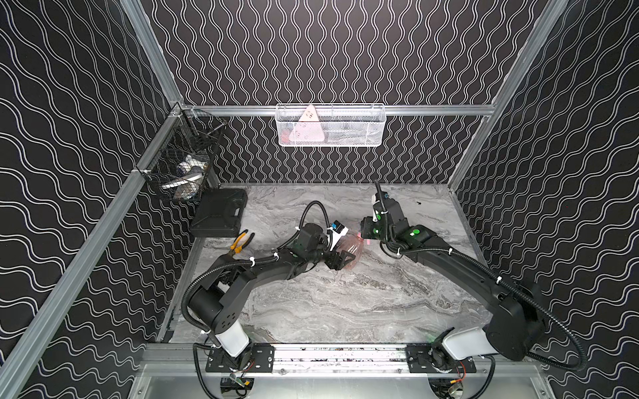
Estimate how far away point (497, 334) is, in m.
0.452
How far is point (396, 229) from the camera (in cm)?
62.8
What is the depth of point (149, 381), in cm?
73.1
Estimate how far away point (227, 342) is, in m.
0.571
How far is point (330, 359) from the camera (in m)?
0.772
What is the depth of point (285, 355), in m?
0.777
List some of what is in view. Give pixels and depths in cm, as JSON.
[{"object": "aluminium base rail", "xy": [160, 360], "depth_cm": 77.0}, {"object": "black plastic case", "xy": [219, 211], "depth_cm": 105.8}, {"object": "black wire mesh basket", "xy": [178, 169], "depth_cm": 85.8}, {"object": "white items in basket", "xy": [191, 170], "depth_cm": 88.0}, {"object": "pink triangle card", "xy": [307, 128], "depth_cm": 91.6}]
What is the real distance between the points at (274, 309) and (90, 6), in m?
0.946
